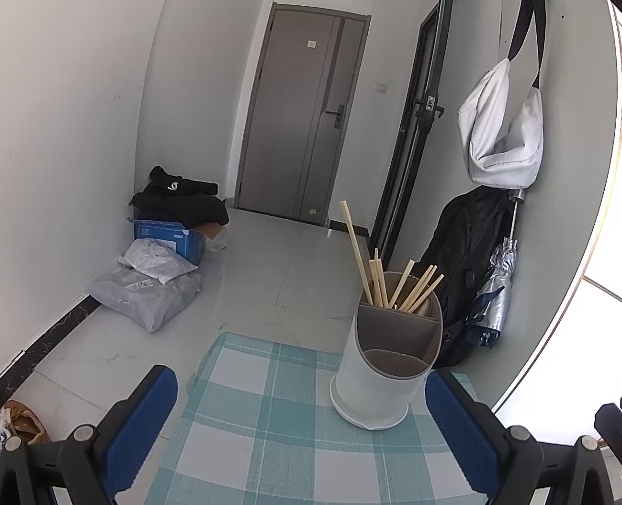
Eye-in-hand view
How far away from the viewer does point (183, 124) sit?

Roughly 1.465 m.

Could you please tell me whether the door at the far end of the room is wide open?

No, it's closed.

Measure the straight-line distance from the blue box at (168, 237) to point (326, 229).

Roughly 1.563 m.

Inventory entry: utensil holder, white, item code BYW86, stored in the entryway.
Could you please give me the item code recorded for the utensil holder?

BYW86

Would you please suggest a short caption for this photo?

Chopsticks in a holder near an entryway

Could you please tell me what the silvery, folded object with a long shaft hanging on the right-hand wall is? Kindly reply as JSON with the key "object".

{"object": "umbrella"}

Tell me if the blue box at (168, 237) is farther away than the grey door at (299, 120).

No.

